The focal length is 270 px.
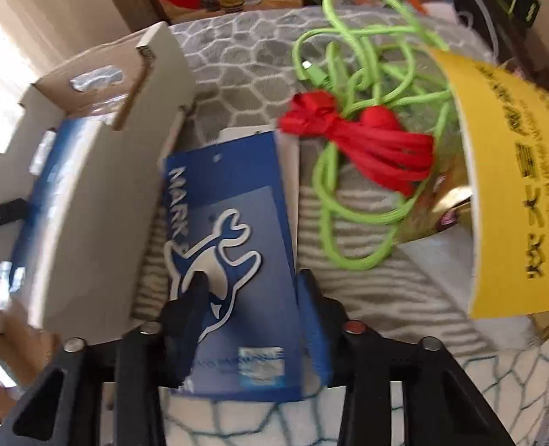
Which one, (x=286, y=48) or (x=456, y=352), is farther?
(x=286, y=48)

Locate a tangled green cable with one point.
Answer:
[348, 105]

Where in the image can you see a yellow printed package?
(525, 190)

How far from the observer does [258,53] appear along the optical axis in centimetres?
20.0

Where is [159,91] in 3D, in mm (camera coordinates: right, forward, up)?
(-73, 145, 85)

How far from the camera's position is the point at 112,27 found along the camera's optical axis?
36.8cm

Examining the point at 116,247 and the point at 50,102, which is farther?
the point at 50,102

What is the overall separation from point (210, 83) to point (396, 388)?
0.835 feet

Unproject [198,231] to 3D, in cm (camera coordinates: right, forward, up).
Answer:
(-4.4, 14.8, -0.5)

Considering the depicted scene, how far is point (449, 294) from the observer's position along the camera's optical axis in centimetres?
12.5

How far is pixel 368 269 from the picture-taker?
5.41 inches

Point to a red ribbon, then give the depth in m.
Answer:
(365,139), 0.128 m

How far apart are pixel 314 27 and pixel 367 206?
18.4 centimetres

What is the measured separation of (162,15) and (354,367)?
81.0cm

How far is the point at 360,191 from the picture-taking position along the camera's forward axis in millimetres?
152

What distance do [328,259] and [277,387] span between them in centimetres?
7.5

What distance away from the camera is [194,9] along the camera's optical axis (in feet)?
1.509

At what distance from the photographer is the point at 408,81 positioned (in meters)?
0.137

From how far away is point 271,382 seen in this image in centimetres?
12.0

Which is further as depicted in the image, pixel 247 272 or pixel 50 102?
pixel 50 102
